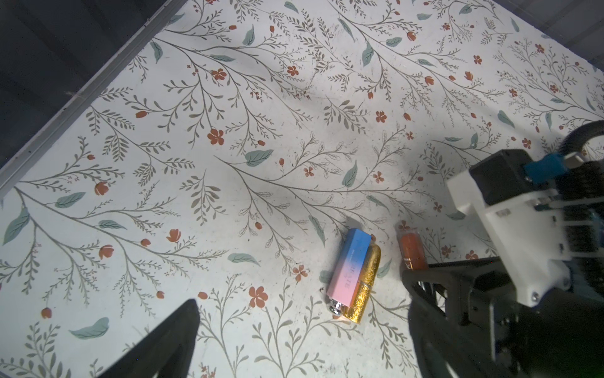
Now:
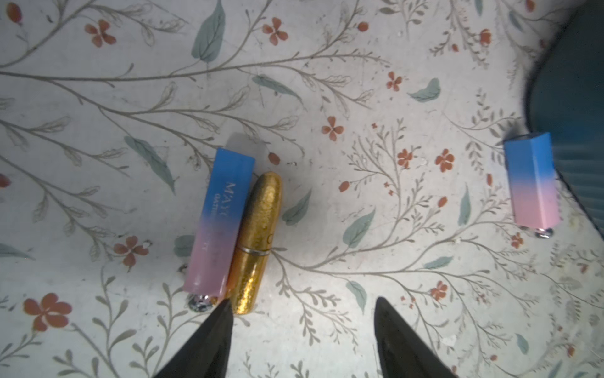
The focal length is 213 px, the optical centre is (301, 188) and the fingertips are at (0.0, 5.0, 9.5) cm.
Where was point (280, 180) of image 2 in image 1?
[380, 249]
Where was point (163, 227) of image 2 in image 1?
[316, 263]
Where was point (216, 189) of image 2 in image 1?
[353, 247]
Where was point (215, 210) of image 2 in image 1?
[351, 257]
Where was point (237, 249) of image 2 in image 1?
[357, 283]
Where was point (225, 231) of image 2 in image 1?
[354, 270]
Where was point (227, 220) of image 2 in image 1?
[356, 264]
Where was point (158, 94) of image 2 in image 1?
[325, 198]
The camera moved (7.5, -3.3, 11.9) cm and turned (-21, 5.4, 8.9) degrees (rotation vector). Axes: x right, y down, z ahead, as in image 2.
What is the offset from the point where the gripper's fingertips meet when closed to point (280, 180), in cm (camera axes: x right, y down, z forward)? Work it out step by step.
In image 1: (380, 249)
Lens distortion: small
Corrected for the turn = (380, 249) rotated by (21, -5.4, -8.9) degrees = (358, 158)
Shift in x = 358 − 280 = 78 px
Pixels from centre = 358 − 301 = 57 px
Depth = (focal length × move right − pixels from centre × move ahead) / shift = (213 × 7.5 − 57 × 11.9) / 78 = (1597.5 − 678.3) / 78 = 919.2 / 78 = 11.8 cm
Right of the camera = (x − centre x) × depth / focal length = (280 − 301) × 11.8 / 213 = -1.2 cm
Down from the camera = (y − centre y) × depth / focal length = (180 − 188) × 11.8 / 213 = -0.4 cm
Offset = (right, down, depth) − fingertips = (-1.2, -0.4, 11.8) − (0.0, 5.0, 9.5) = (-1.2, -5.4, 2.3) cm
Between the fingers? no
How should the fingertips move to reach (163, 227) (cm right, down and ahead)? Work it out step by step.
In image 1: (316, 263)
Lens distortion: small
Corrected for the turn = (316, 263) rotated by (21, -5.4, -8.9) degrees = (300, 181)
Shift in x = 300 − 163 = 137 px
Pixels from centre = 300 − 301 = -1 px
Depth = (focal length × move right − pixels from centre × move ahead) / shift = (213 × 7.5 − (-1) × 11.9) / 137 = (1597.5 − (-11.9)) / 137 = 1609.4 / 137 = 11.7 cm
Right of the camera ≈ -7.6 cm
Down from the camera ≈ 2.0 cm
Offset = (right, down, depth) − fingertips = (-7.6, 2.0, 11.7) − (0.0, 5.0, 9.5) = (-7.6, -3.0, 2.2) cm
Between the fingers? no
